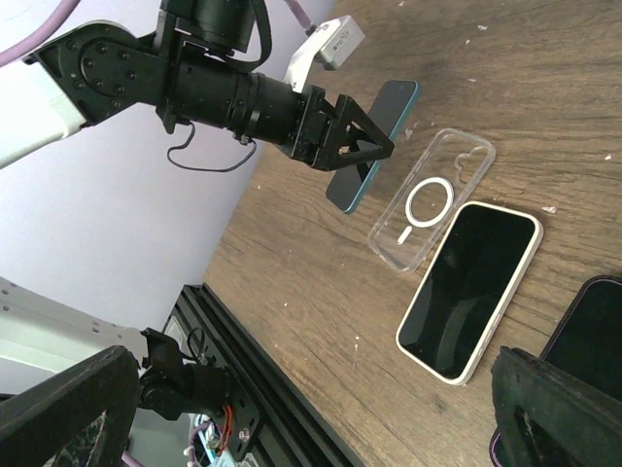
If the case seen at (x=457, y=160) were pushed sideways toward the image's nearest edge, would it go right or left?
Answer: right
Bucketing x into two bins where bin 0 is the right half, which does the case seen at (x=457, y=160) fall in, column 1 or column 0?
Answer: column 0
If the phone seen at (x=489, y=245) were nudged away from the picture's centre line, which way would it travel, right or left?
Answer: right
